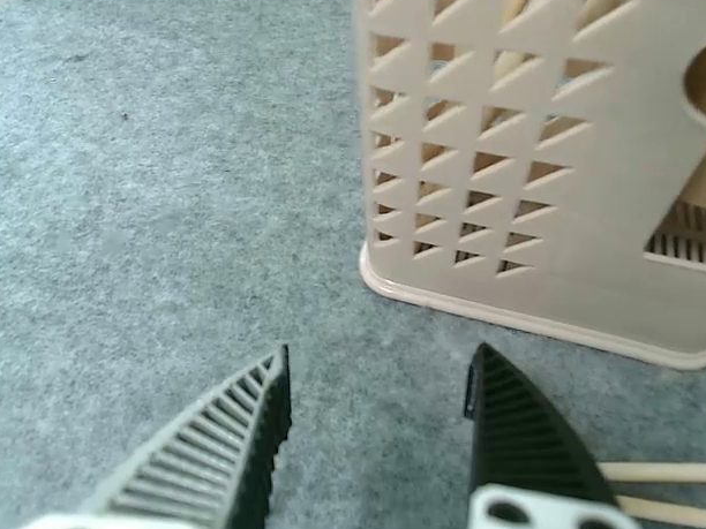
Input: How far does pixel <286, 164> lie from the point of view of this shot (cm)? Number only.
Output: 24.3
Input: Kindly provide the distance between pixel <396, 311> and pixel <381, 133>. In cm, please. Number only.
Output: 7.4
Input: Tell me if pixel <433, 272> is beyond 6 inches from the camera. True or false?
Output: True
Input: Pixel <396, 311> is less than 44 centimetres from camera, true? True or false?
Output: True
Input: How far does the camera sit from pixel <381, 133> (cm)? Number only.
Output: 14.8
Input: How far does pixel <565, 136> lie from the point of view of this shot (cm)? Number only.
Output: 12.9
